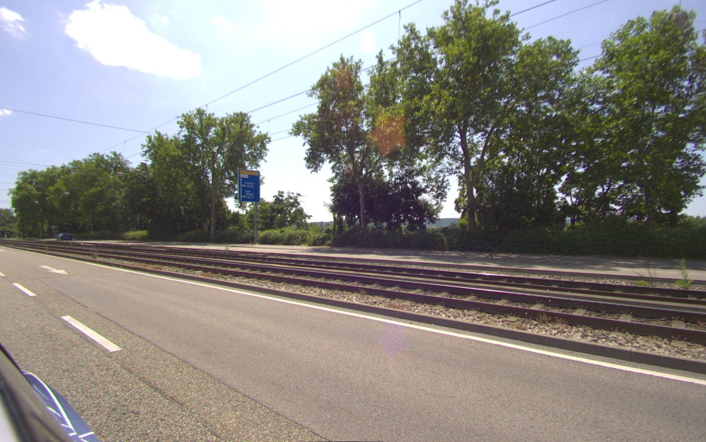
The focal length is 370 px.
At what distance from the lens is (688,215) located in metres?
24.8

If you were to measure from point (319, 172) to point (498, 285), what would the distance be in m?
26.3

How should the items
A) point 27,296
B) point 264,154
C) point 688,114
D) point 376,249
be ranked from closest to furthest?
point 27,296, point 688,114, point 376,249, point 264,154

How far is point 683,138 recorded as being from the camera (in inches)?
744

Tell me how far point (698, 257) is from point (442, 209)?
53.2 ft

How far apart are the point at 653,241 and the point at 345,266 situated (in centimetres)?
1598

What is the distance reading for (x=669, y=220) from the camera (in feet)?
79.0

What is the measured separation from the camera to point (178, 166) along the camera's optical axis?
5034 centimetres

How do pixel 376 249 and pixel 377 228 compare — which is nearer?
pixel 376 249

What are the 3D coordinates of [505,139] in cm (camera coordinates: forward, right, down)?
(2660, 1145, -568)

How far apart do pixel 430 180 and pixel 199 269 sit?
21798 millimetres

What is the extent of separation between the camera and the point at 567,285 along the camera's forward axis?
31.3 ft

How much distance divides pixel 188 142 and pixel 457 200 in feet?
111

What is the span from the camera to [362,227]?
32683 millimetres

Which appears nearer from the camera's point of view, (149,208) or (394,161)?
(394,161)

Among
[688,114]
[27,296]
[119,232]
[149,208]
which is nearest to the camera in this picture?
[27,296]

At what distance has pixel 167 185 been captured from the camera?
44.5 meters

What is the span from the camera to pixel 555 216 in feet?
79.1

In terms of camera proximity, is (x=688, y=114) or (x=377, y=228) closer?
(x=688, y=114)

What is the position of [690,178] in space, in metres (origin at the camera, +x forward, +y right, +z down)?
(18.11, 16.93, -1.97)

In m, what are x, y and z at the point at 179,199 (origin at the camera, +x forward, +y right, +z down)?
(52.43, -24.06, -2.76)

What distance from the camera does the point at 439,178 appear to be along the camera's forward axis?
30.4m

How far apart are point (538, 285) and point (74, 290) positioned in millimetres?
11411
